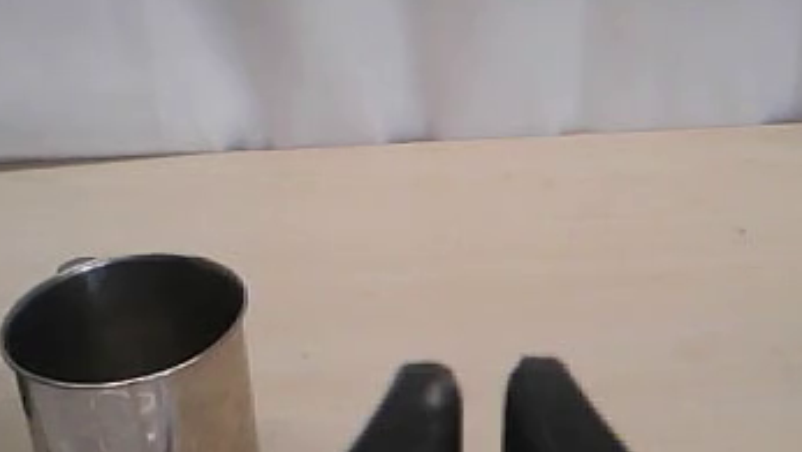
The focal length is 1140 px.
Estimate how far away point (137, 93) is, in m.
0.70
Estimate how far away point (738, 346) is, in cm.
51.9
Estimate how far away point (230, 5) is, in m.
0.68
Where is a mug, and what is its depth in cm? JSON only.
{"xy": [124, 346], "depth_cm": 44.2}
